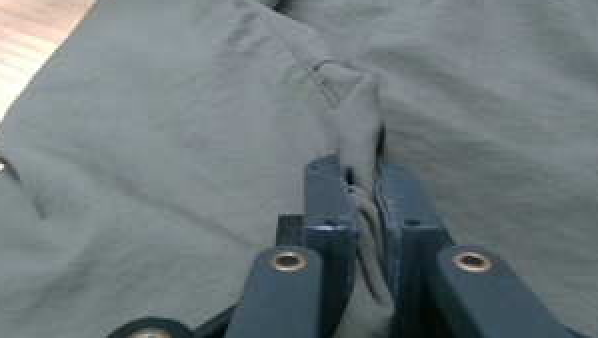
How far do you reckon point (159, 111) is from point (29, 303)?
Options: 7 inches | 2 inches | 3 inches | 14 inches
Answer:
3 inches
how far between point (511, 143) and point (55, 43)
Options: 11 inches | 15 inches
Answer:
11 inches
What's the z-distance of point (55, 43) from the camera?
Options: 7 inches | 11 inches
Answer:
11 inches
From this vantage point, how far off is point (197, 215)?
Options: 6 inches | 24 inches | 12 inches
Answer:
6 inches
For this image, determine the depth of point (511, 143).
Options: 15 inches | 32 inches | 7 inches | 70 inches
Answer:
7 inches
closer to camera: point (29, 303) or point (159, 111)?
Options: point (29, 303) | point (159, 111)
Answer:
point (29, 303)
